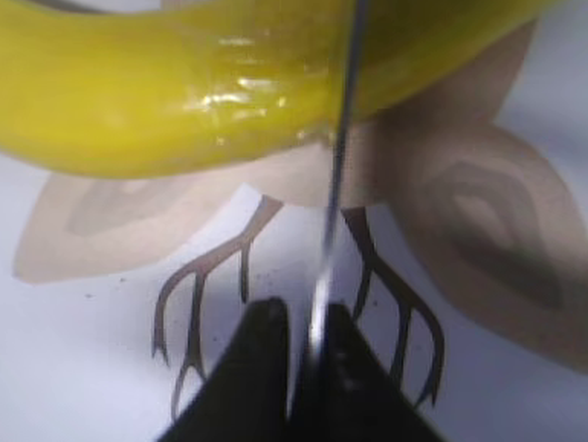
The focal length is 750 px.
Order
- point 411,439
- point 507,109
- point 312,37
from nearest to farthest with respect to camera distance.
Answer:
point 411,439 → point 312,37 → point 507,109

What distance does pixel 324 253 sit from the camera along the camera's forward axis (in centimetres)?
17.8

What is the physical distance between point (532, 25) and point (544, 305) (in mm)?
64

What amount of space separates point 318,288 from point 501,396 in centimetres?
4.8

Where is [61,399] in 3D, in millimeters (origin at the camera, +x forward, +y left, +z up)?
(188, 57, -43)

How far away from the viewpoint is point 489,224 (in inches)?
6.87

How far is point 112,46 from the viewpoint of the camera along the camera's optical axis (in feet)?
0.484

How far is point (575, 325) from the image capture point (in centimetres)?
17.5

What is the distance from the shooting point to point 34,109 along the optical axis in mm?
149

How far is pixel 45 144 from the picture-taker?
152mm

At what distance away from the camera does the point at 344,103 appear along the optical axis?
0.476ft

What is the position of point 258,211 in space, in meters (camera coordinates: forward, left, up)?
(0.179, 0.008, 0.002)

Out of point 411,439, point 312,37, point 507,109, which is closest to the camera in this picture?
point 411,439

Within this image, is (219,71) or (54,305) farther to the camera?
(54,305)

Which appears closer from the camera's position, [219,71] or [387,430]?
[387,430]

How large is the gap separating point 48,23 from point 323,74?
2.30 inches

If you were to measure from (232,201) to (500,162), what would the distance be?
0.207 ft

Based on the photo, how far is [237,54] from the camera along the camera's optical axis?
14.3 cm

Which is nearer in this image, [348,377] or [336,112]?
[348,377]

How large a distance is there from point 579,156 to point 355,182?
5.1 centimetres

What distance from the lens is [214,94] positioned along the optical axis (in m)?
0.144

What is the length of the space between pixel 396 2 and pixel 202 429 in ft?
0.289

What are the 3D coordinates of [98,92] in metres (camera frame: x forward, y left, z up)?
(0.147, 0.039, 0.025)
